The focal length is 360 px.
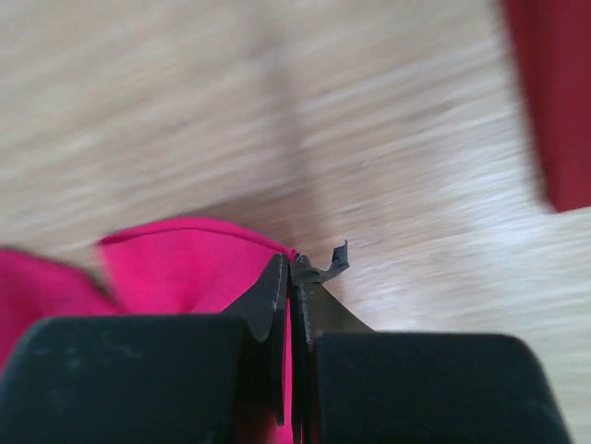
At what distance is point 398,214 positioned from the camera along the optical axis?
0.712ft

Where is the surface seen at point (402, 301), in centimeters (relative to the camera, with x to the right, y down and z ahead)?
(6.7, 5.1, 23.0)

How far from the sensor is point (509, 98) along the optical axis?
18.9cm

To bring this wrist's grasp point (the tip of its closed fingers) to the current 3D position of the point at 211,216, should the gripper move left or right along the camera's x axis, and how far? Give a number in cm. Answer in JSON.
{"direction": "left", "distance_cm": 5.4}

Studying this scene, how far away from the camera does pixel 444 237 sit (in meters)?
0.21

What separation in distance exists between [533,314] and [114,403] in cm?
24.7

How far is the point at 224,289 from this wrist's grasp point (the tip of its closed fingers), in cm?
9.8

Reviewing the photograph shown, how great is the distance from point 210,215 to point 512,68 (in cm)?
19.3

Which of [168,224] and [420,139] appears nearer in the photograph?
[420,139]

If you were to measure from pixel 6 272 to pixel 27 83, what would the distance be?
0.476 feet

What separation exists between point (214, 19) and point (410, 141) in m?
0.13

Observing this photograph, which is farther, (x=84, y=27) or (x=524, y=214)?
(x=84, y=27)

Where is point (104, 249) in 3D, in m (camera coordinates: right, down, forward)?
(-0.135, 0.019, 0.252)

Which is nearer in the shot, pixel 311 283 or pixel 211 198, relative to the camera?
pixel 311 283

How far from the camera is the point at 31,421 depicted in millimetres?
29

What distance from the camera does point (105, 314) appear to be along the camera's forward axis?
26.5cm

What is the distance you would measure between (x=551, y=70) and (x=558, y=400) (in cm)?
19.7

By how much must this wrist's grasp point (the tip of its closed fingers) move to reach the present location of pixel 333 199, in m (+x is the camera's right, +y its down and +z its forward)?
(0.025, -0.032, 0.073)

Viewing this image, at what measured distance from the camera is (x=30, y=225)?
0.27 meters

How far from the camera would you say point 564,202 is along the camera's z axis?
0.19 metres

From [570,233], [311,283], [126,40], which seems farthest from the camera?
[126,40]

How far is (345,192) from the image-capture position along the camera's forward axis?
220 millimetres

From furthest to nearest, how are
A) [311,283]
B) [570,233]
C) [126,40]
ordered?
1. [126,40]
2. [570,233]
3. [311,283]

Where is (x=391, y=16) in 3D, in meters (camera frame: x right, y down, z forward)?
(0.050, -0.109, 0.191)

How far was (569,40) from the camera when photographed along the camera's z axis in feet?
0.53

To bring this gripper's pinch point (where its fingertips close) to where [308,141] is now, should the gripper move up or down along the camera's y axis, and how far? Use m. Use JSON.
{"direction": "up", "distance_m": 0.066}

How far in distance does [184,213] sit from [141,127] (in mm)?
62
